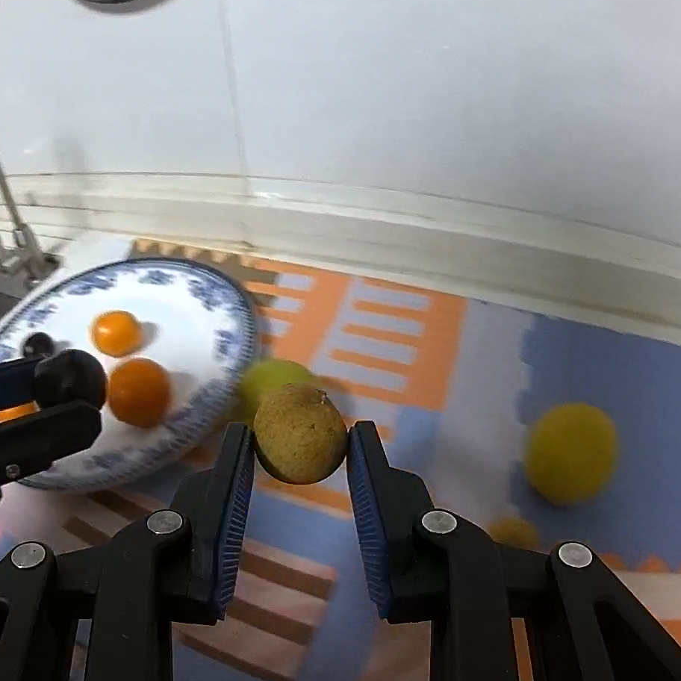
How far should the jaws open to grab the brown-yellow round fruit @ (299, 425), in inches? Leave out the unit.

0.9

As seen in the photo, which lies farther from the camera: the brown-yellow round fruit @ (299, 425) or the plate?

plate

